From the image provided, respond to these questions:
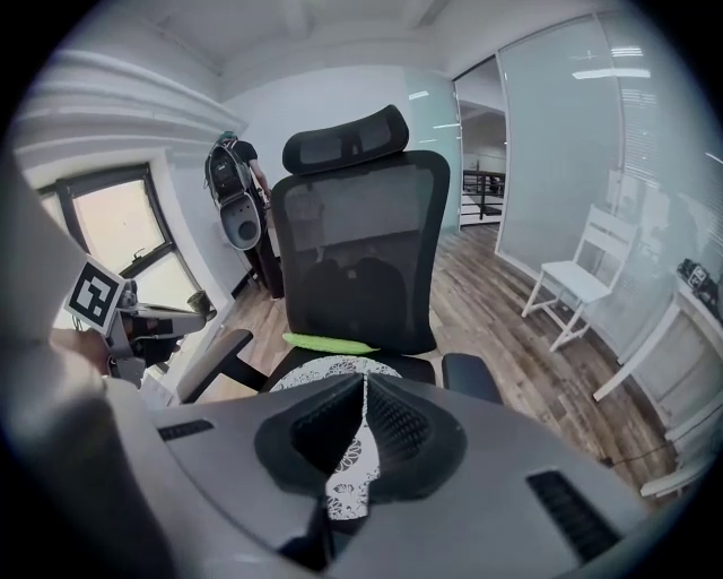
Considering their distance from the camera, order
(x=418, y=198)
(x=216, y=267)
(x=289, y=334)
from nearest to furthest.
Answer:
(x=418, y=198) → (x=289, y=334) → (x=216, y=267)

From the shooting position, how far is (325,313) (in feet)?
1.671

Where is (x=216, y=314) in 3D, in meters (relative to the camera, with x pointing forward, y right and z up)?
(1.421, -1.520, -0.255)

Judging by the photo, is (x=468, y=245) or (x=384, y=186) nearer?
(x=384, y=186)

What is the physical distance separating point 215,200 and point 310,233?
1409 millimetres

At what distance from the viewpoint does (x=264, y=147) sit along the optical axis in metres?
1.559

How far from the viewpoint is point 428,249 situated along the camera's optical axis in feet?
1.265

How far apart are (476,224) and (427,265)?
310.5cm

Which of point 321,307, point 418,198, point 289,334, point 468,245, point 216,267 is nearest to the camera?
point 418,198

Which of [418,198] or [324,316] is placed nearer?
[418,198]

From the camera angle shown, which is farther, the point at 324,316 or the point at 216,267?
the point at 216,267

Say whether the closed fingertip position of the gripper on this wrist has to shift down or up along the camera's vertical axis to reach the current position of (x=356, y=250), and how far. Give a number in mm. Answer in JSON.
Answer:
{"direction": "up", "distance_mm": 157}

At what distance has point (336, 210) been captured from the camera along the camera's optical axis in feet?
1.423

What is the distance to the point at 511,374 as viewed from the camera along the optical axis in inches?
27.55

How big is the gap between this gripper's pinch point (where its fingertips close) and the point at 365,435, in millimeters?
320

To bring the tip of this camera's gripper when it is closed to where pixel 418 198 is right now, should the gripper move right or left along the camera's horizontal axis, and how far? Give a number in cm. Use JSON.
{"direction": "right", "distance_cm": 13.6}

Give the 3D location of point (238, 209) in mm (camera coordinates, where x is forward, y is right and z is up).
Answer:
(1140, -1029, 659)

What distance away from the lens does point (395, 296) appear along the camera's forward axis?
43.4 centimetres

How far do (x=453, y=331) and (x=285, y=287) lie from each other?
1.032 metres

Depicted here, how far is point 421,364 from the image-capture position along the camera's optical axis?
0.455 m

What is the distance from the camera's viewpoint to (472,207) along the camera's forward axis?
8.877ft

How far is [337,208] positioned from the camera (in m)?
0.432

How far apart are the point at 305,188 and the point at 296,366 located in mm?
547

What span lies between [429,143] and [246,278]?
302.8 cm

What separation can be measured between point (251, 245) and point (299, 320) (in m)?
1.153

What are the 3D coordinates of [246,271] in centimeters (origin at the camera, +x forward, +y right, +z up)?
(206.7, -161.3, 24.9)

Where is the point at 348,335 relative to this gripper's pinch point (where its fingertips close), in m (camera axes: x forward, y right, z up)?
(0.426, -0.044, -0.091)
